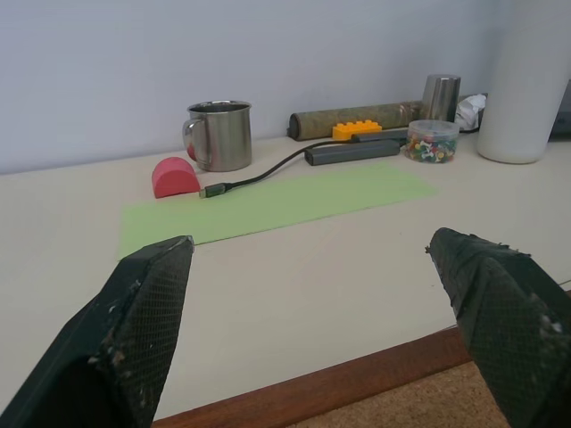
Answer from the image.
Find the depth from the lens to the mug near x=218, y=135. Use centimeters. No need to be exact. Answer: About 43 cm.
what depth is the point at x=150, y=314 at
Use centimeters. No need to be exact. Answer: About 7 cm.
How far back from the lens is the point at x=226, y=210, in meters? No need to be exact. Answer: About 0.35 m.
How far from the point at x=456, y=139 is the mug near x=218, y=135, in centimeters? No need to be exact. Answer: About 31 cm.
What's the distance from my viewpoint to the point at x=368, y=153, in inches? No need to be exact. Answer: About 20 in.
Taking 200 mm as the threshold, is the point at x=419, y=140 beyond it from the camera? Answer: Yes.
